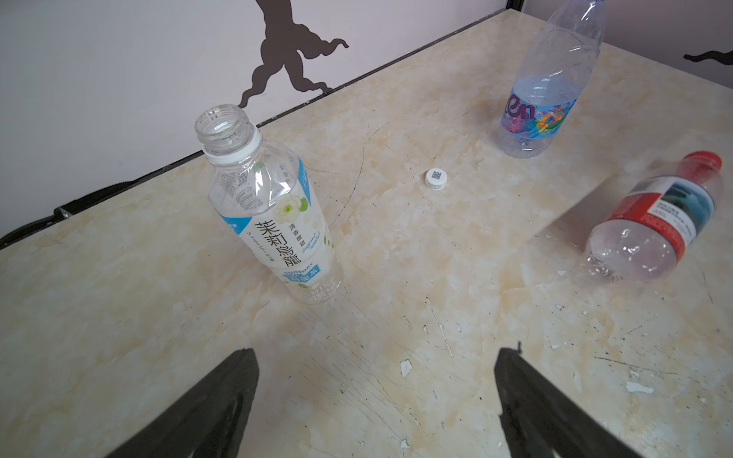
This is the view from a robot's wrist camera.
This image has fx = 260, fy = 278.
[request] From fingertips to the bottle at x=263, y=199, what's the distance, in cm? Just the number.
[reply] 10.5
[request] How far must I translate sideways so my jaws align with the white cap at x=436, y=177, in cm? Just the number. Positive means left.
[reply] -9.4
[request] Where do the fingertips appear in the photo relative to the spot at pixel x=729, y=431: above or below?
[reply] above
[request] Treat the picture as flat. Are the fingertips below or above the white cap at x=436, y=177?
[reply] below
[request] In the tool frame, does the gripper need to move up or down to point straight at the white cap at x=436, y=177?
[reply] down
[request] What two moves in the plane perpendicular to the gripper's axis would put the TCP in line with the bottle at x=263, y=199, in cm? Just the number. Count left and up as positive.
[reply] (6.3, 2.9)
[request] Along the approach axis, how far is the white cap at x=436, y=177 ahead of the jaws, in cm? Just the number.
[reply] 28.3
